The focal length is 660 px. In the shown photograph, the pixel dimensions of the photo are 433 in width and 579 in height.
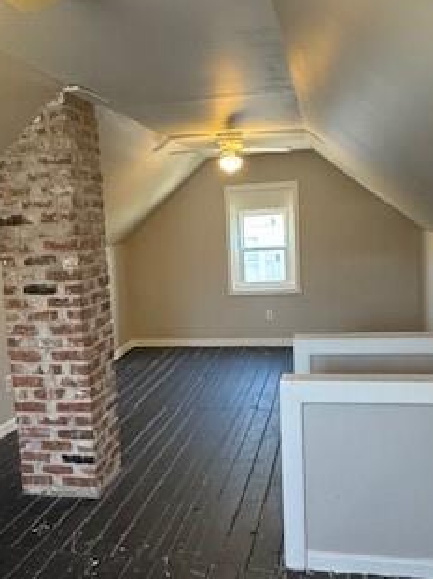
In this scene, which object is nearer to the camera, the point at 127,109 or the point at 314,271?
the point at 127,109

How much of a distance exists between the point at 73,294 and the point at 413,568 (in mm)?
2093

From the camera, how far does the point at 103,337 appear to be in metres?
3.82

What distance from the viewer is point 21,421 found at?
3660mm

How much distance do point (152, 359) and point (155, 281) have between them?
1113mm

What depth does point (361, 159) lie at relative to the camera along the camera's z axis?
4218 millimetres

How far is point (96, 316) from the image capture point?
371 cm

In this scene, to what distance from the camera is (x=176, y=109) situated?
3987 mm

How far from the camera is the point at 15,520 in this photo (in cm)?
333

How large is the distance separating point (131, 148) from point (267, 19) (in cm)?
270

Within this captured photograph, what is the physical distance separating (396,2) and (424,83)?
1.32 feet

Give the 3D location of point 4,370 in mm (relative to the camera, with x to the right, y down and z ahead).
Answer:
(-1582, 606, 4766)

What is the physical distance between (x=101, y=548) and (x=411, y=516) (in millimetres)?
1401

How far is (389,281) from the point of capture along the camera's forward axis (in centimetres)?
748

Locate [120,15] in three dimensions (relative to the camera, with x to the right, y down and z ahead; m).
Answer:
(-0.34, -0.96, 2.34)

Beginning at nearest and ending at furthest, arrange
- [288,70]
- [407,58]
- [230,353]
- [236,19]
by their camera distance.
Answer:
[407,58] → [236,19] → [288,70] → [230,353]

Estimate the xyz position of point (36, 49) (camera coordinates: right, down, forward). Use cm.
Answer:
(-75, -100, 271)

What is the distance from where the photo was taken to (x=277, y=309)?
7722 millimetres

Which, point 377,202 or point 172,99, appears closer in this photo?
point 172,99

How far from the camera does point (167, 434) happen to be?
185 inches

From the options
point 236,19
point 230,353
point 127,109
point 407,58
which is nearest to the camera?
point 407,58

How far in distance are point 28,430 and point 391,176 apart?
8.17ft

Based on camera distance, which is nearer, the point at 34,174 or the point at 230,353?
the point at 34,174
